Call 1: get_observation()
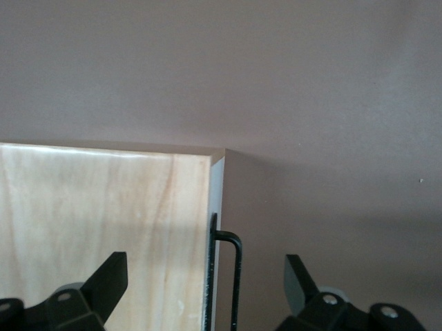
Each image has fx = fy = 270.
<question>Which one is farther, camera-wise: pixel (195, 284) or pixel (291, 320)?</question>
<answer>Pixel (195, 284)</answer>
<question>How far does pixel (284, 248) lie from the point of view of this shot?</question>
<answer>Approx. 17.5 inches</answer>
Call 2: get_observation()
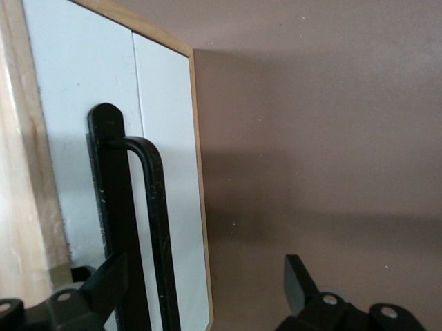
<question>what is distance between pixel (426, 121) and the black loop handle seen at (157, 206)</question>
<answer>Approx. 9.9 inches</answer>
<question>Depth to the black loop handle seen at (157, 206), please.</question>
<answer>Approx. 6.3 inches</answer>
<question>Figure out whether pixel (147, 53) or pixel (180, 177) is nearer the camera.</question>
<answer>Pixel (147, 53)</answer>
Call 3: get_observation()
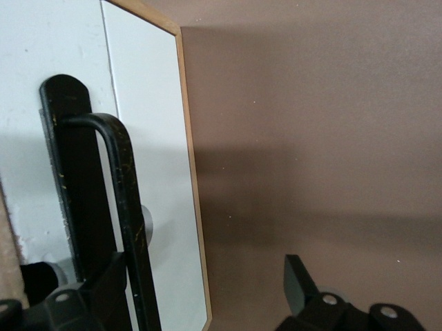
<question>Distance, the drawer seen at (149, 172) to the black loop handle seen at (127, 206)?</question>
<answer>Approx. 3.2 inches</answer>
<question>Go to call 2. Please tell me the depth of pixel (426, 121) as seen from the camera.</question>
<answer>Approx. 9.7 inches</answer>
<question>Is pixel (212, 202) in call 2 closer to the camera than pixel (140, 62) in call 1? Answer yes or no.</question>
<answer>Yes</answer>
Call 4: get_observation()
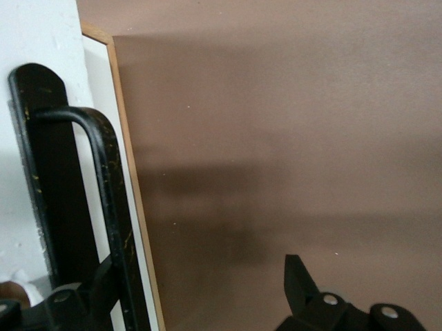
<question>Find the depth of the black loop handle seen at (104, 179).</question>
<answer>Approx. 4.7 inches</answer>
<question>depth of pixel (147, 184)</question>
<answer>Approx. 11.6 inches</answer>
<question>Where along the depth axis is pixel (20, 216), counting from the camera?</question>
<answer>Approx. 5.3 inches</answer>
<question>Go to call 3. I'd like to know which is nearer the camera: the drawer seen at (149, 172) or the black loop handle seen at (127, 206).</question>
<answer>The black loop handle</answer>
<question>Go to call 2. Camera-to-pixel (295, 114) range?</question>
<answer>Approx. 11.0 inches</answer>
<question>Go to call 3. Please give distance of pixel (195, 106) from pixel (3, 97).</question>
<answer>Approx. 7.3 inches</answer>
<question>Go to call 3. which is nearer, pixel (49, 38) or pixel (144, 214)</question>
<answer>Pixel (49, 38)</answer>
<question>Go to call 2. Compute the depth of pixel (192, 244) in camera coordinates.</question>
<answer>Approx. 11.7 inches</answer>
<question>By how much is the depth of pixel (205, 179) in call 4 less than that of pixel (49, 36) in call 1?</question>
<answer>6.5 inches</answer>
